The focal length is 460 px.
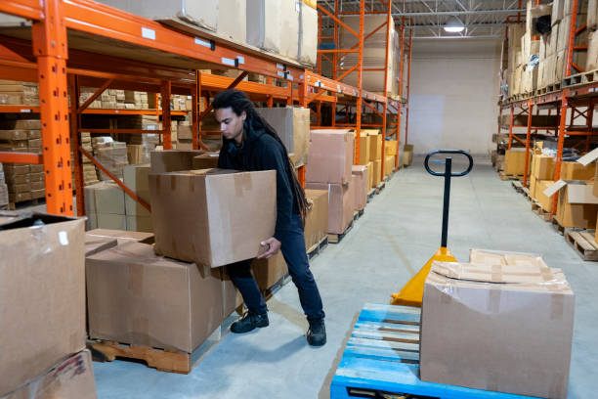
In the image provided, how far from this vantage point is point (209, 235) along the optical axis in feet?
8.43

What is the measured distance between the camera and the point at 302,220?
3.30 meters

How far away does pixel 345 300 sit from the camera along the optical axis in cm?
414

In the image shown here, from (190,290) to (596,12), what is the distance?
635 cm

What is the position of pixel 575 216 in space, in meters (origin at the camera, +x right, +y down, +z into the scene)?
(3.65, 0.23, 6.16)

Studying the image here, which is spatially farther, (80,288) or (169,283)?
(169,283)

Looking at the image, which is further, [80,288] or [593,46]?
[593,46]

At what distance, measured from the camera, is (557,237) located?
646 centimetres

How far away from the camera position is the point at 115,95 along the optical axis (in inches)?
344

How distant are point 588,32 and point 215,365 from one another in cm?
682

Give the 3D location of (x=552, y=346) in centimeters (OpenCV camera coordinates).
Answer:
(114, 66, 210)

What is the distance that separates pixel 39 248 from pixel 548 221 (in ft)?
24.9

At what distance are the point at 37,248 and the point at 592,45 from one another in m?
6.87

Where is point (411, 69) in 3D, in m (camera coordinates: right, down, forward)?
(5.32, -6.11, 21.94)

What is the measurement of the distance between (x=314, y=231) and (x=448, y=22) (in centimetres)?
1355

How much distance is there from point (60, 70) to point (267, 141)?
49.3 inches

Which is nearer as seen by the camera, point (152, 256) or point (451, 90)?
point (152, 256)

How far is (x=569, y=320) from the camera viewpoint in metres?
2.07

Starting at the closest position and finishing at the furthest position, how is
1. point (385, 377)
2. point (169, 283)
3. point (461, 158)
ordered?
1. point (385, 377)
2. point (169, 283)
3. point (461, 158)

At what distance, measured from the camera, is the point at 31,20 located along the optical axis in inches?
75.9

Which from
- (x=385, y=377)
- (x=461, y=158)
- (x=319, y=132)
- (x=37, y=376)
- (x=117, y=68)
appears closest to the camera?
(x=37, y=376)

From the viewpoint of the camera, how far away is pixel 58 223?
1623 mm

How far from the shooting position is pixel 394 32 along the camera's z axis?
12258mm
